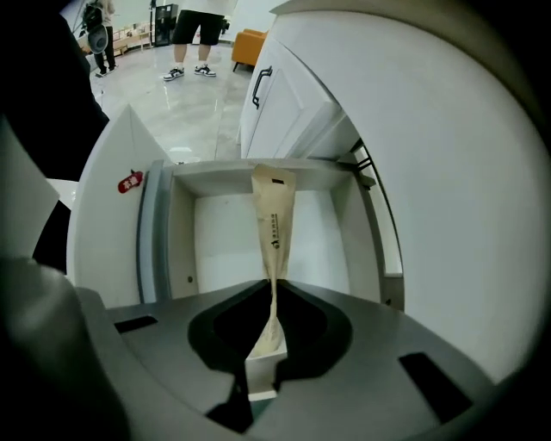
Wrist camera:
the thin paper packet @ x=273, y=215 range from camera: 11.4 centimeters.
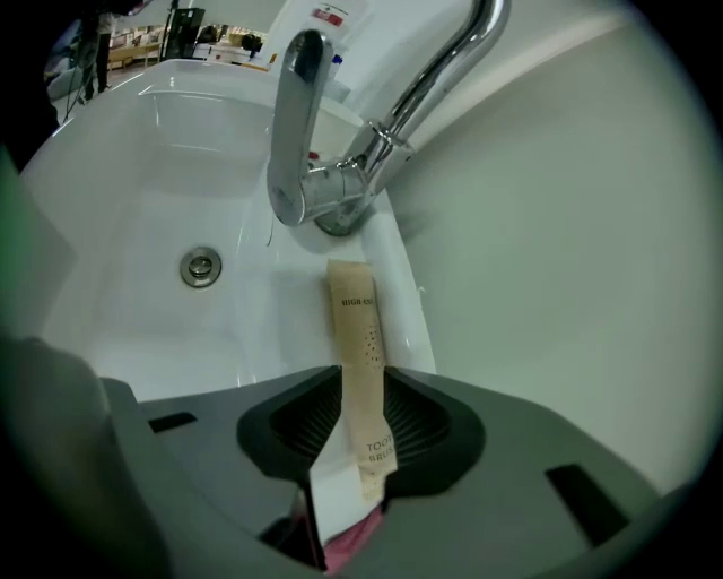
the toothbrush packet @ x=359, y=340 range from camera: 13.2 centimeters.
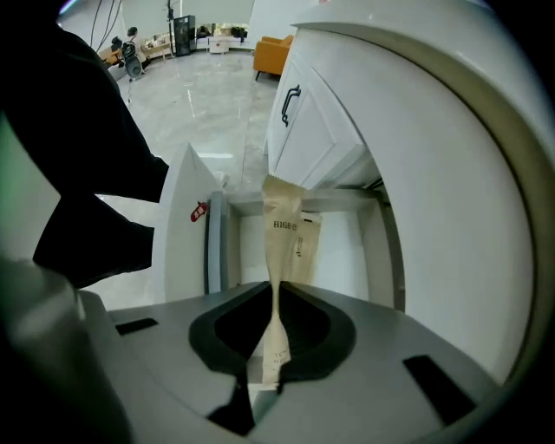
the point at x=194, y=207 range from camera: 11.2 centimeters.
